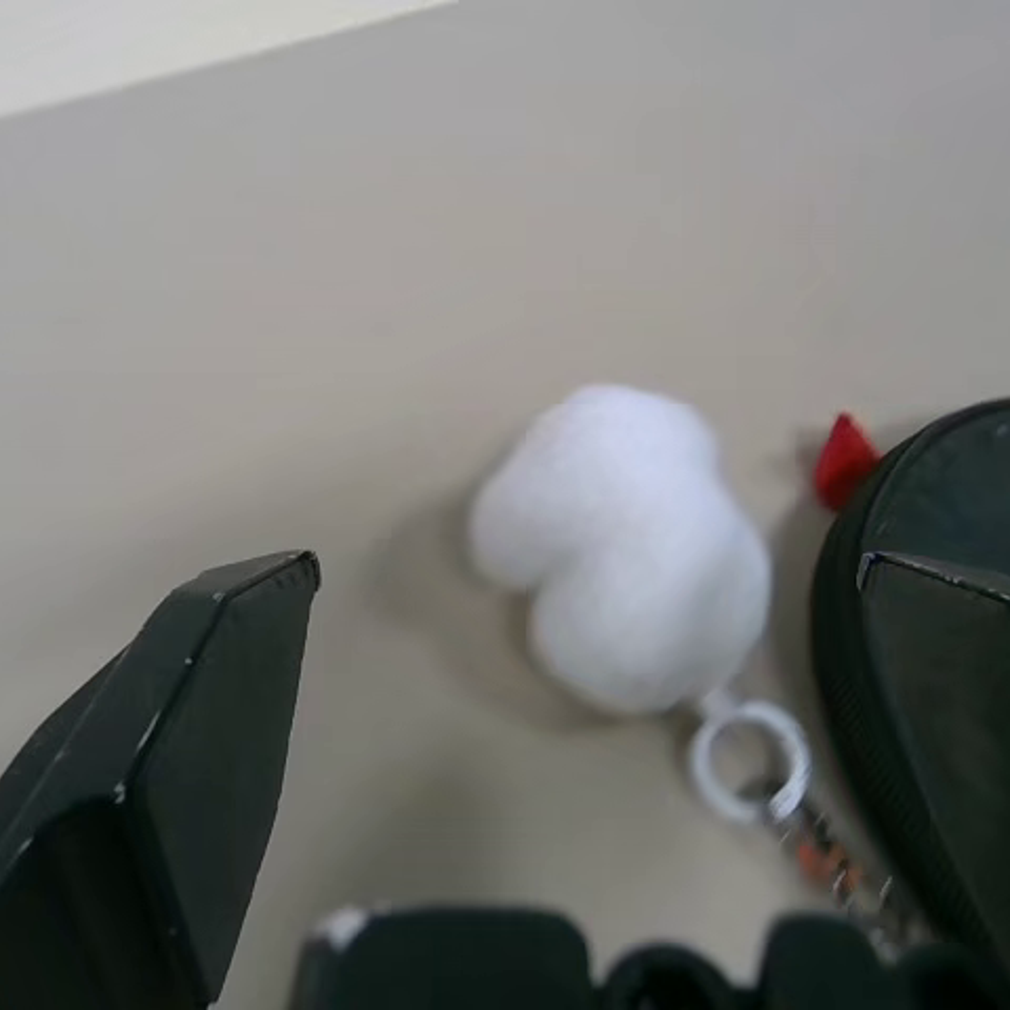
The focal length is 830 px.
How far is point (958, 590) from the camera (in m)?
0.084
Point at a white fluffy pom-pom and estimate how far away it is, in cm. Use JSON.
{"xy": [628, 546], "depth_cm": 15.6}
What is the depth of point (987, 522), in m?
0.197
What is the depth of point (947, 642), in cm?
8.5
